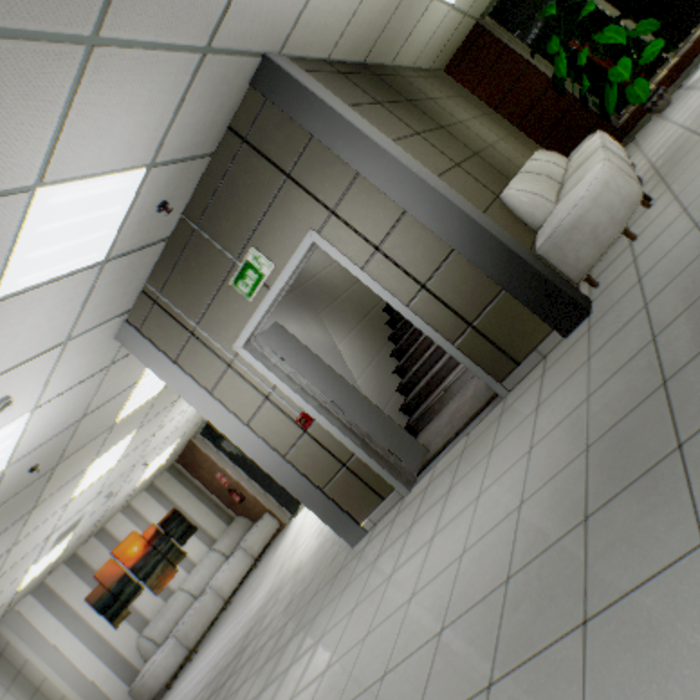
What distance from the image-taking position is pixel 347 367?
25.6 ft

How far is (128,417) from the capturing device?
916 cm

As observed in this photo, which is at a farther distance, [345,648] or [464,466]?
[464,466]

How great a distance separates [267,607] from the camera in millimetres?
8602

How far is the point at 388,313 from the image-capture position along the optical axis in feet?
30.5

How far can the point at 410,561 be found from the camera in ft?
13.7

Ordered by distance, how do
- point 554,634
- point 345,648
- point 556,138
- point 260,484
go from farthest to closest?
point 260,484 → point 556,138 → point 345,648 → point 554,634

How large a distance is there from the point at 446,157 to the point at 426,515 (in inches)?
125

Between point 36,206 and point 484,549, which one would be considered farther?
point 36,206

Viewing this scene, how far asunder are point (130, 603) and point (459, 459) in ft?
36.2

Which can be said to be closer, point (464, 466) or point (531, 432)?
point (531, 432)

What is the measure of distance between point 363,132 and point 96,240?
7.36 feet

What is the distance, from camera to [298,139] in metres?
4.63

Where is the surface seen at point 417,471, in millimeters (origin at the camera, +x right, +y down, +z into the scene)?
(685, 1139, 5886)

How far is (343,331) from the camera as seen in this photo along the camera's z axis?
327 inches

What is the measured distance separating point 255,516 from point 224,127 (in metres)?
12.8

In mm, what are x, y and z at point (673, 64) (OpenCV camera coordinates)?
(5067, -4460, 8129)

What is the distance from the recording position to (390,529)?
5319 mm

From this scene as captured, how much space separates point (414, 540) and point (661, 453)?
2.52m

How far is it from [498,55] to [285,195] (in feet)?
21.1

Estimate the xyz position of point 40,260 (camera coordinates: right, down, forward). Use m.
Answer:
(-2.15, -0.66, 4.13)

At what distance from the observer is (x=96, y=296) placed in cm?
525

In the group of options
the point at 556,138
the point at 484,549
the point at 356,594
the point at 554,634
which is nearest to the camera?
the point at 554,634
